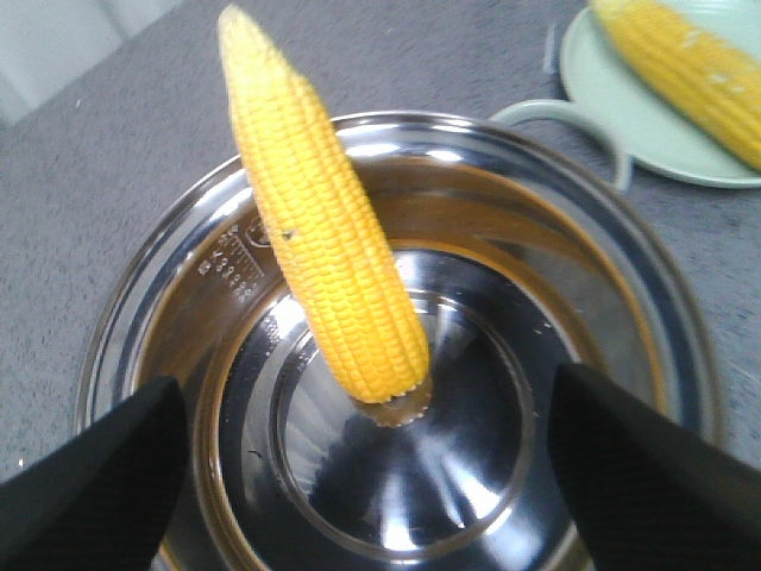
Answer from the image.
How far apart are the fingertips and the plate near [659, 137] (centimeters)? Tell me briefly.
35.6 cm away.

